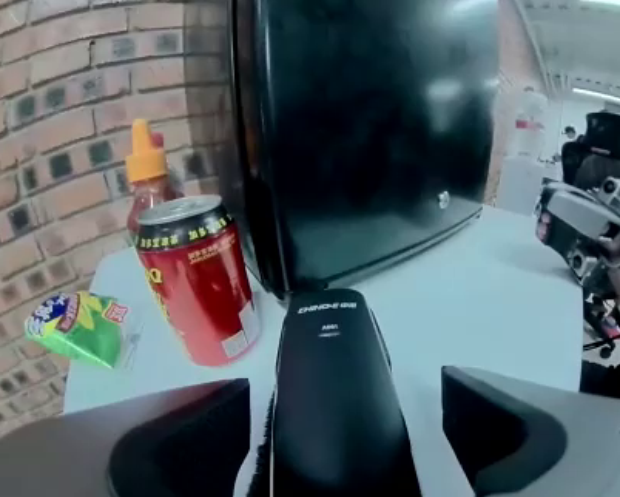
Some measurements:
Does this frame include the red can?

yes

